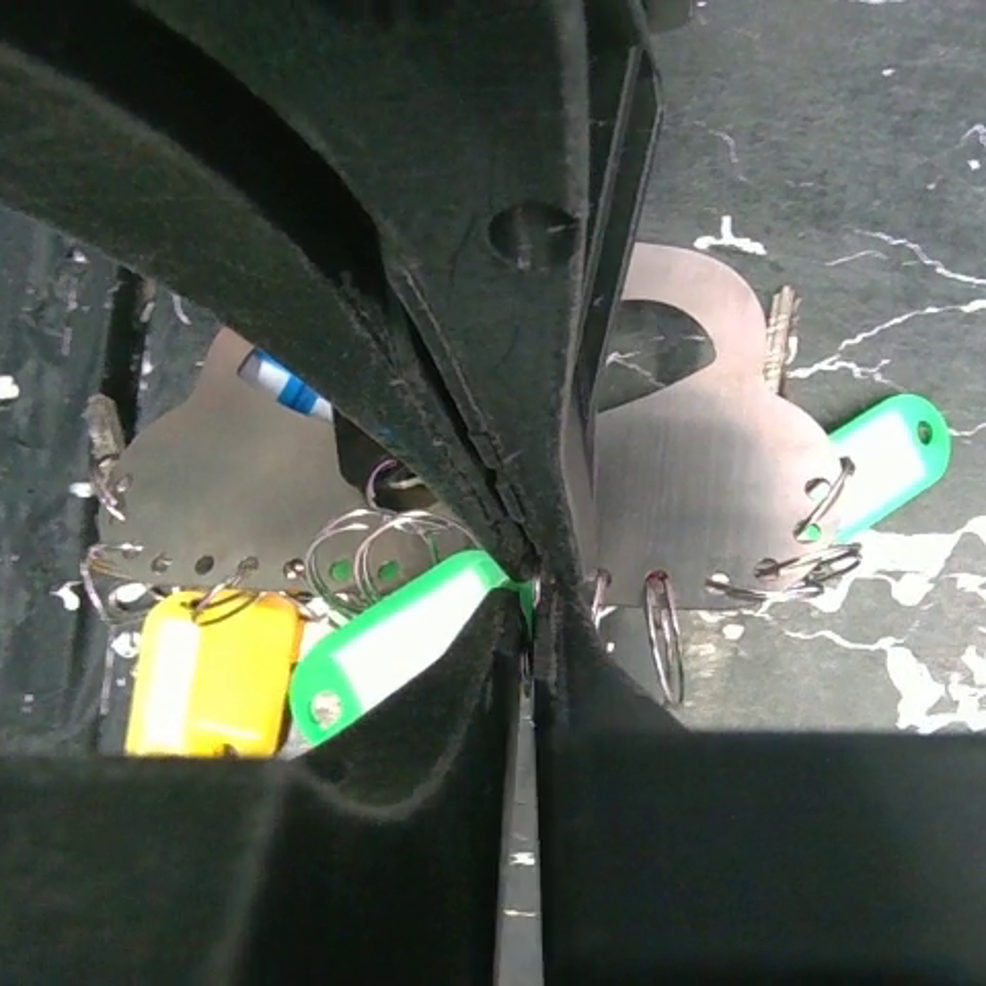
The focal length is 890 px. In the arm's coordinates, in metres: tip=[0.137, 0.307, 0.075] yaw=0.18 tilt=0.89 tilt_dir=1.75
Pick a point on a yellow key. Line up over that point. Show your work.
Yellow key: pixel (220, 652)
Spot straight below the gripper: (537, 582)
Error right in the picture ≈ -0.071 m
Error up in the picture ≈ -0.016 m
Picture right, in the arm's axes = (cos(yaw), sin(yaw)) = (cos(0.18), sin(0.18)) = (0.984, 0.179)
Picture up, in the arm's axes = (-sin(yaw), cos(yaw)) = (-0.179, 0.984)
Move = error right × picture right + error up × picture up = -0.071 × (0.984, 0.179) + (-0.016) × (-0.179, 0.984) = (-0.067, -0.028) m
Goal = tip + move = (0.137, 0.307) + (-0.067, -0.028) = (0.070, 0.279) m
Distance to move = √((-0.067)² + (-0.028)²) = 0.073 m
Lined up to begin with (within 0.02 m)? 0.073 ≥ 0.02, so no
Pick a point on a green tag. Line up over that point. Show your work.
Green tag: pixel (892, 440)
Spot straight below the gripper: (537, 582)
Error right in the picture ≈ 0.078 m
Error up in the picture ≈ 0.032 m
Picture right, in the arm's axes = (cos(yaw), sin(yaw)) = (cos(0.18), sin(0.18)) = (0.984, 0.179)
Picture up, in the arm's axes = (-sin(yaw), cos(yaw)) = (-0.179, 0.984)
Move = error right × picture right + error up × picture up = 0.078 × (0.984, 0.179) + 0.032 × (-0.179, 0.984) = (0.071, 0.045) m
Goal = tip + move = (0.137, 0.307) + (0.071, 0.045) = (0.208, 0.352) m
Distance to move = √(0.071² + 0.045²) = 0.084 m
Lined up to begin with (within 0.02 m)? 0.084 ≥ 0.02, so no
